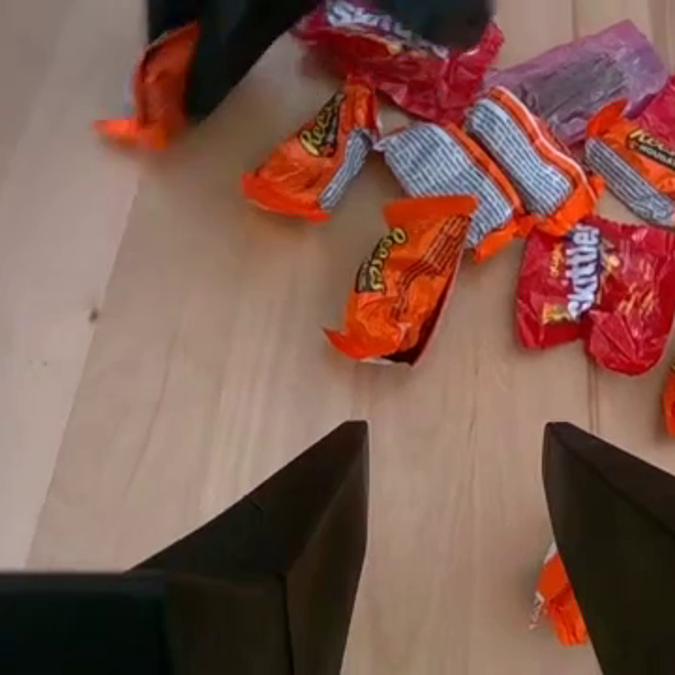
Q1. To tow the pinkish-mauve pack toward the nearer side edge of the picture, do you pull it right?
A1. Yes

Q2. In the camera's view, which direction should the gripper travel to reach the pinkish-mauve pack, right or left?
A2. Right

